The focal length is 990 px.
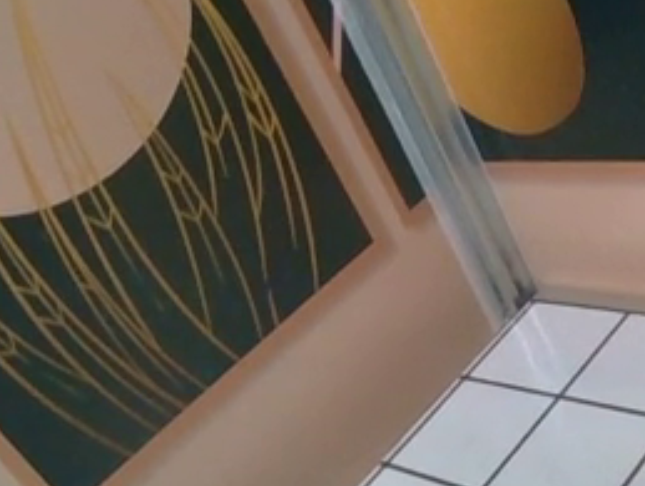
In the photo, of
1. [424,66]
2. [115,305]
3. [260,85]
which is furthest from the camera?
[424,66]

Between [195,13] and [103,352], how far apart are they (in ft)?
0.78

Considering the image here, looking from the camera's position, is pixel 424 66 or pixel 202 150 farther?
pixel 424 66

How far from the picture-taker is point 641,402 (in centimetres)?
64.9

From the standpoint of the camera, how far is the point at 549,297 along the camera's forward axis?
2.757 ft

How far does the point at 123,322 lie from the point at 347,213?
20.1cm

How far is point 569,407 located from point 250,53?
1.119ft

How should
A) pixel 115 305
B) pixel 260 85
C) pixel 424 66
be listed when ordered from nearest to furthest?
pixel 115 305 < pixel 260 85 < pixel 424 66

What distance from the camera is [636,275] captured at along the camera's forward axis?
77.1cm

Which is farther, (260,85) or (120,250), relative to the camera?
(260,85)

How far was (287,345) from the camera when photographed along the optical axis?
0.77 m

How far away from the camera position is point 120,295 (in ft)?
2.28

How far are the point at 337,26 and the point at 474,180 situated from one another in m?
0.17

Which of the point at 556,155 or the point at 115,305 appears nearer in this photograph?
the point at 115,305

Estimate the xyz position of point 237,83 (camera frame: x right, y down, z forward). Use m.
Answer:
(-0.057, -0.111, 0.739)

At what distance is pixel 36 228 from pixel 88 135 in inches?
2.71

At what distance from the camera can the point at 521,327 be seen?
80.2cm

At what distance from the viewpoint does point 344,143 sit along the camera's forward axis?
796 mm

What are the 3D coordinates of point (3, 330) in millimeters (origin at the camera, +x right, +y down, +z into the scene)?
(-195, 56, 652)

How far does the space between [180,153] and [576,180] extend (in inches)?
11.69

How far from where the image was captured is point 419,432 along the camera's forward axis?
2.456 ft

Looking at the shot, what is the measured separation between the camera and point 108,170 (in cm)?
68.8

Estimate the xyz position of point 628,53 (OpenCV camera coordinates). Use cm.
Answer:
(20.5, -12.7, 65.3)
